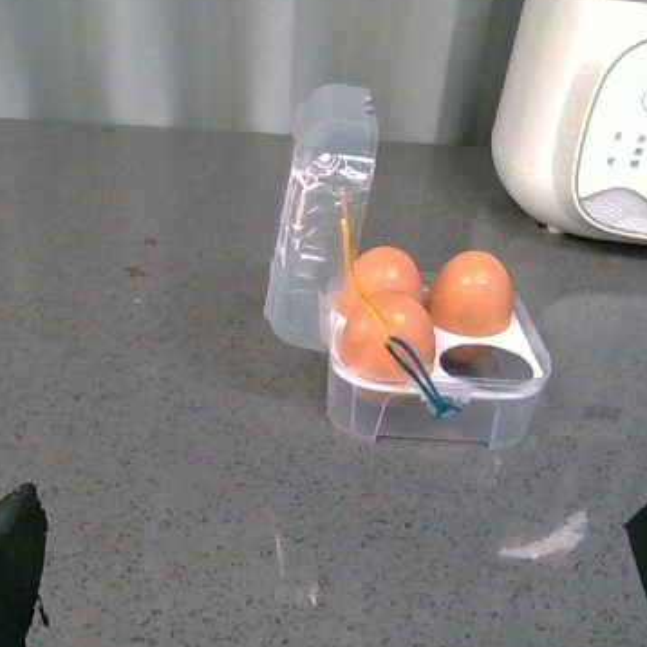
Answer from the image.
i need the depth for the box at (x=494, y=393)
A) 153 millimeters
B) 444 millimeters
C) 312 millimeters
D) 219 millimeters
C) 312 millimeters
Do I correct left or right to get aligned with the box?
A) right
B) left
A) right
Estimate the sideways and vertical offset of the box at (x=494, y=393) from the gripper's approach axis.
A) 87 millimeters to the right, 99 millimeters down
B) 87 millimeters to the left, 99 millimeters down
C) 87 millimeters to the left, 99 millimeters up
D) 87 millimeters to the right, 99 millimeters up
A) 87 millimeters to the right, 99 millimeters down
